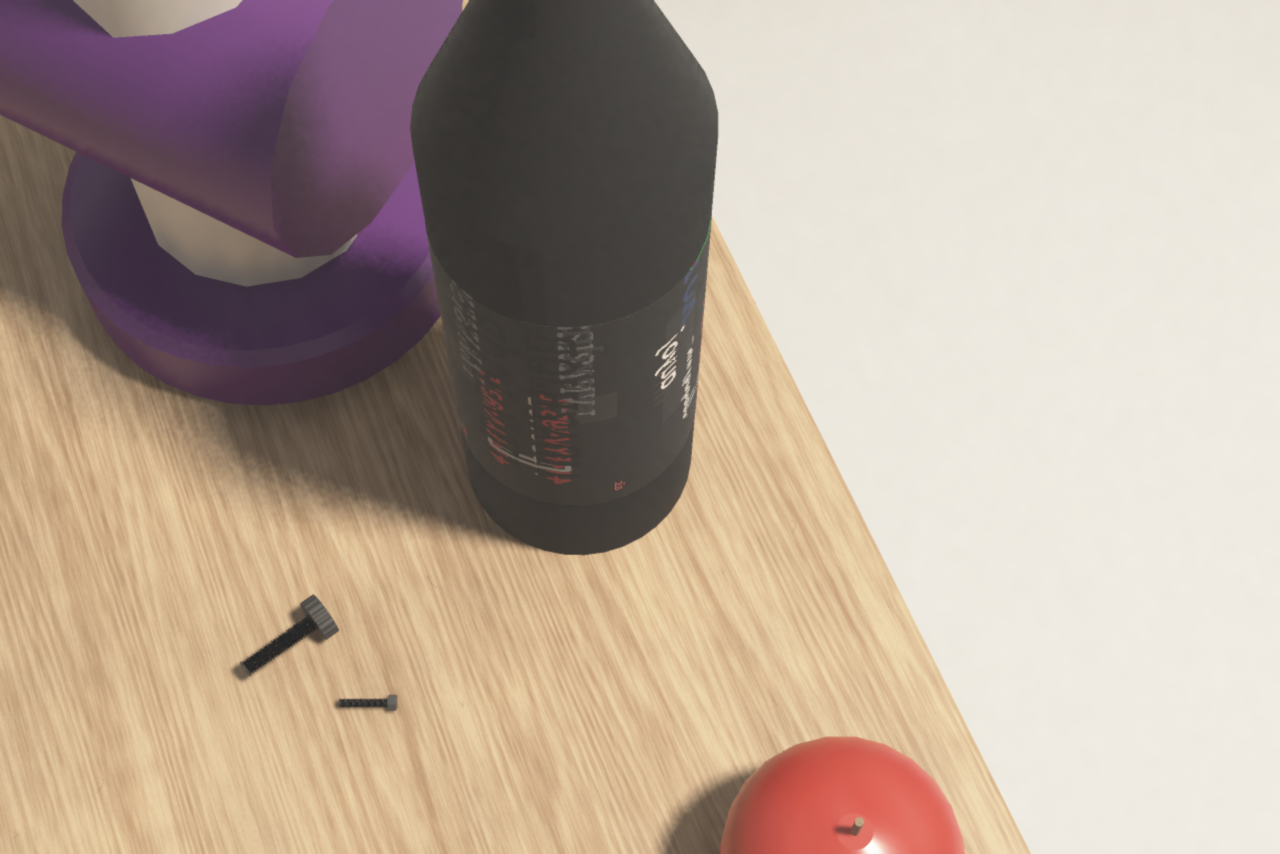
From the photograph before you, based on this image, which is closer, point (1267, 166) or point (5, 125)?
point (5, 125)

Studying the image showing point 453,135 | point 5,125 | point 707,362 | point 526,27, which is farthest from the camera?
point 5,125

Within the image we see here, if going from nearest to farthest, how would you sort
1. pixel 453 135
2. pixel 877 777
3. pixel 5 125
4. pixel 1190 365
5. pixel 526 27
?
pixel 526 27 → pixel 453 135 → pixel 877 777 → pixel 5 125 → pixel 1190 365

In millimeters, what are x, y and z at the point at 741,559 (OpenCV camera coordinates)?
(33, 43, 599)

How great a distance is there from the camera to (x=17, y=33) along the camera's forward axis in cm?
50.9

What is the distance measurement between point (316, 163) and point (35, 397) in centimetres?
16.7

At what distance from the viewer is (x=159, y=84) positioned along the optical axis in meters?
0.498

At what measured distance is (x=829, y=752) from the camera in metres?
0.513

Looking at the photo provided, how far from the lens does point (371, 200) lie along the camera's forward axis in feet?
1.857

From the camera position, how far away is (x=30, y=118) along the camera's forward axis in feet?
1.767

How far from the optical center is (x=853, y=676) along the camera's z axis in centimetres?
58.1

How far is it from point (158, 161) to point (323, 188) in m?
0.047

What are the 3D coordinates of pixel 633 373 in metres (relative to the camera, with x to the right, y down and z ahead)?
(-0.002, -0.015, 0.496)

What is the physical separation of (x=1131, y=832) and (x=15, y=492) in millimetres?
1046

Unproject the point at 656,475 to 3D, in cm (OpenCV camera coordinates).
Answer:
(0.5, 1.5, 56.6)

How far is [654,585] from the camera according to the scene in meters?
0.594

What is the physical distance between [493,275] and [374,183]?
127mm

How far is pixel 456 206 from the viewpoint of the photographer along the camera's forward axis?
0.435 meters

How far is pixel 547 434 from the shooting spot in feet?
1.708

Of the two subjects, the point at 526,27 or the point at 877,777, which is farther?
the point at 877,777

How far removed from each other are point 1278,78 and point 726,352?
129.5cm

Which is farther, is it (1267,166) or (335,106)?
(1267,166)

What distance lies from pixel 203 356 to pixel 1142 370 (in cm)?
116.7
